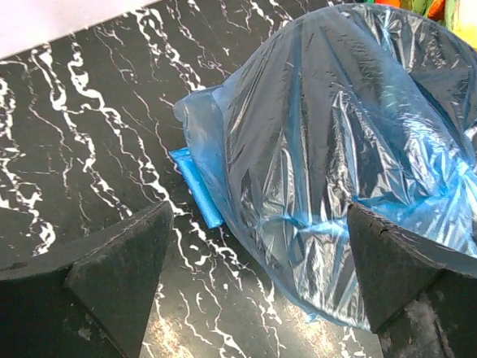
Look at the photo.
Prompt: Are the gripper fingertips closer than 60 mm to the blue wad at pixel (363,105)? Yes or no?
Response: No

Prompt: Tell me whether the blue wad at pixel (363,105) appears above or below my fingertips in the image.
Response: Above

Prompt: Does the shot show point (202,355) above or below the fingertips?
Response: Below

